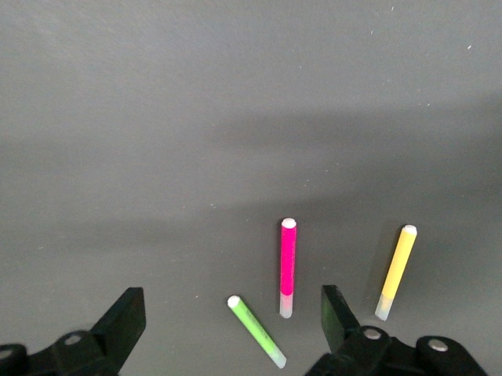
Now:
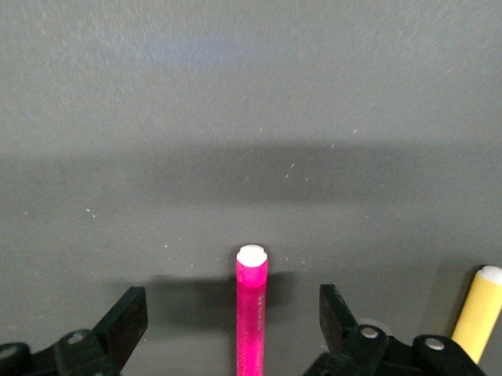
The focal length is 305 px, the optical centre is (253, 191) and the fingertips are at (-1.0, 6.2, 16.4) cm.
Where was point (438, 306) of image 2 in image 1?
[379, 261]
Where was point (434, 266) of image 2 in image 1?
[379, 229]
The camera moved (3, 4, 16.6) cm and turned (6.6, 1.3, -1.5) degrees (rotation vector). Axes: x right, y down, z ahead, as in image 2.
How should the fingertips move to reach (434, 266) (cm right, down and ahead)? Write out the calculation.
Same point in image 1: (379, 229)
Lens distortion: small
Without the rotation = (379, 229) rotated by (-6.6, -1.3, 1.5) degrees = (372, 268)
Disparity in x = 372 - 434 = -62 px
Pixels from centre = 372 - 253 = 119 px
Depth = (focal length * move right - pixels from centre * move ahead) / disparity = (305 * 3 - 119 * 16.6) / (-62) = (915 - 1975.4) / (-62) = -1060.4 / (-62) = 17.1 cm
Right of the camera ~ 10.3 cm
Down from the camera ~ 4.3 cm
Offset = (right, down, depth) - fingertips = (10.3, 4.3, 17.1) - (-1.0, 6.2, 16.4) = (11.3, -1.9, 0.7) cm
Between the fingers? no
